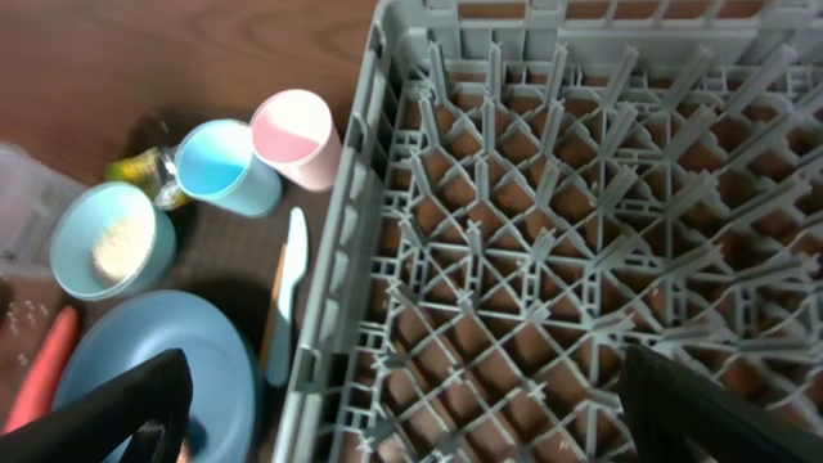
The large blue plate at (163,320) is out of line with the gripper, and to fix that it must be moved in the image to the right.
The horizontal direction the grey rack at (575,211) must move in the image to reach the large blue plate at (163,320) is left.
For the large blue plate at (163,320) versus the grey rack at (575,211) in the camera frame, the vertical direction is down.
